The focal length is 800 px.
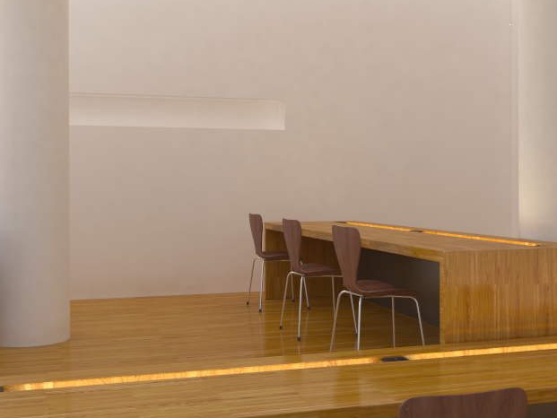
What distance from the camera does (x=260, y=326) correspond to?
507 cm

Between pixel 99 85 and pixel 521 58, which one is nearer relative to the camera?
pixel 521 58

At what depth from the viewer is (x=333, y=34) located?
22.8 feet

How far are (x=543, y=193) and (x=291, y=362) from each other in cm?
177

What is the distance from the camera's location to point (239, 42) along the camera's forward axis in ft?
22.1

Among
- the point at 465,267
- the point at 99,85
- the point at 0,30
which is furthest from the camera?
the point at 99,85

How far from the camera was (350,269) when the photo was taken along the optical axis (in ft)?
12.4

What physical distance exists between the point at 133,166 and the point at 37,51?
2093 millimetres

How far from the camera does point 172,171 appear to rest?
662 centimetres

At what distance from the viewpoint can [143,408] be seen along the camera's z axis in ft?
7.78

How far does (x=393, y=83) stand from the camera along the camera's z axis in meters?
7.10

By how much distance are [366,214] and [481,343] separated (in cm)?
384

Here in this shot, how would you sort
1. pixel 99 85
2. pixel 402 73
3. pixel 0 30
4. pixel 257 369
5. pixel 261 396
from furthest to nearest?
1. pixel 402 73
2. pixel 99 85
3. pixel 0 30
4. pixel 257 369
5. pixel 261 396

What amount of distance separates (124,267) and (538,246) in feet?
12.6

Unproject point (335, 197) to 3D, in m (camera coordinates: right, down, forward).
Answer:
(0.50, -0.10, 6.98)

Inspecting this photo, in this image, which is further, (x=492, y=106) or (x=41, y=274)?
(x=492, y=106)

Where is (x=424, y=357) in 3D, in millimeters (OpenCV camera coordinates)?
(568, 577, 3069)

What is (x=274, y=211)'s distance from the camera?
6.85m

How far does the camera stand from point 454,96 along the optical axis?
7255 millimetres

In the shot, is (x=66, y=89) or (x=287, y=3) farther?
(x=287, y=3)

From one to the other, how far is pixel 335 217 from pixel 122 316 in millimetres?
2211

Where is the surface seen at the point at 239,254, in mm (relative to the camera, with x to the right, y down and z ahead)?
(-330, 382, 6778)

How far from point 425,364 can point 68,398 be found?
1.23 metres
